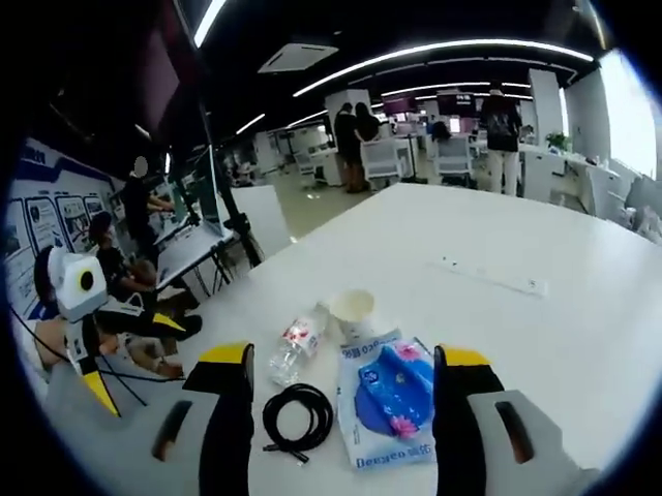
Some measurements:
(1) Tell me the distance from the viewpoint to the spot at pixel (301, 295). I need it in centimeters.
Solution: I'd estimate 50.0 centimeters.
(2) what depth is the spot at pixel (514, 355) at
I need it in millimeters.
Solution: That's 235 millimeters.
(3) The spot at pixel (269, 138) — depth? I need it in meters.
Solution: It's roughly 5.112 meters from the lens.
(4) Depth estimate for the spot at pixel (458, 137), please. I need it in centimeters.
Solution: It's about 211.9 centimeters away.
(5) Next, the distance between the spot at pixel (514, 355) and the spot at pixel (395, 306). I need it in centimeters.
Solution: 24.9 centimeters
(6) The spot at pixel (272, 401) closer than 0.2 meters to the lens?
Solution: No
